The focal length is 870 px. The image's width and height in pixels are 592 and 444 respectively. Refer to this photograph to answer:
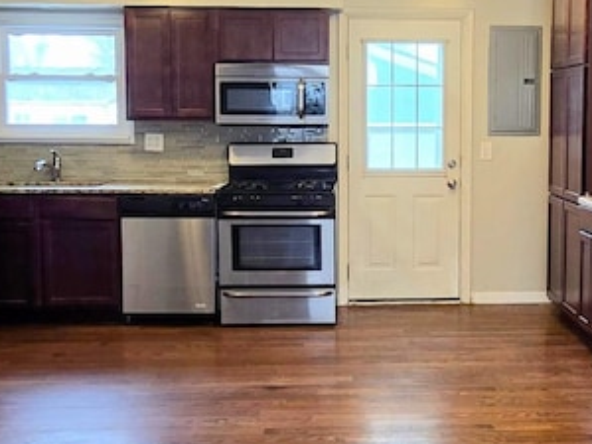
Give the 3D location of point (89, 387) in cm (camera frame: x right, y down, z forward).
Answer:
(-101, 82, 448)

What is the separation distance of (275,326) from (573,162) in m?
2.15

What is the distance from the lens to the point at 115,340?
5.42 meters

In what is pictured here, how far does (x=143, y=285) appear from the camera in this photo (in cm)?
571

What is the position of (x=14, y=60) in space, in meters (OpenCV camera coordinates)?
(-1.91, -1.11, 6.18)

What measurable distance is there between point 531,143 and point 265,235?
1.99 metres

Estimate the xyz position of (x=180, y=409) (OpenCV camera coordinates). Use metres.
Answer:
(-0.52, 0.86, 4.10)

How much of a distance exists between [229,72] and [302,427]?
279 cm

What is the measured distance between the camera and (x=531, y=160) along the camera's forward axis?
6.02 meters

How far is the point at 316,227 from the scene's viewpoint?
560 cm

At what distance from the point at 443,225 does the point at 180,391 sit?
252 centimetres

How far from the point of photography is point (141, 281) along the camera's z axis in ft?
18.7

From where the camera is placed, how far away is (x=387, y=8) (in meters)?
5.96

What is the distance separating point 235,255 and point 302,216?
0.50 metres

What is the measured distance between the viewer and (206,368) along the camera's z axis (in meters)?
4.78

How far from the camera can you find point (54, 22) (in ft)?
20.1

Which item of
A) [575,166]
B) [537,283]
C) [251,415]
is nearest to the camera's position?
[251,415]

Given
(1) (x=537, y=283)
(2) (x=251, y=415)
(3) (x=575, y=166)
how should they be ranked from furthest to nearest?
(1) (x=537, y=283) → (3) (x=575, y=166) → (2) (x=251, y=415)

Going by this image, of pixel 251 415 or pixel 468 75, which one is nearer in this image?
pixel 251 415

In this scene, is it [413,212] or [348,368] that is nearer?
[348,368]

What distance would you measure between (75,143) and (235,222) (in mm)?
1408

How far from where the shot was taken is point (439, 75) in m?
6.05

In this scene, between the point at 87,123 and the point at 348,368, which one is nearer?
the point at 348,368
